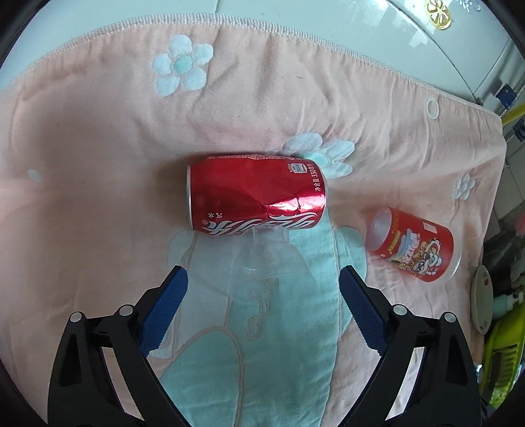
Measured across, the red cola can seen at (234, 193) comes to 54 mm.
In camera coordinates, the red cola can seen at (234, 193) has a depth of 137 mm.
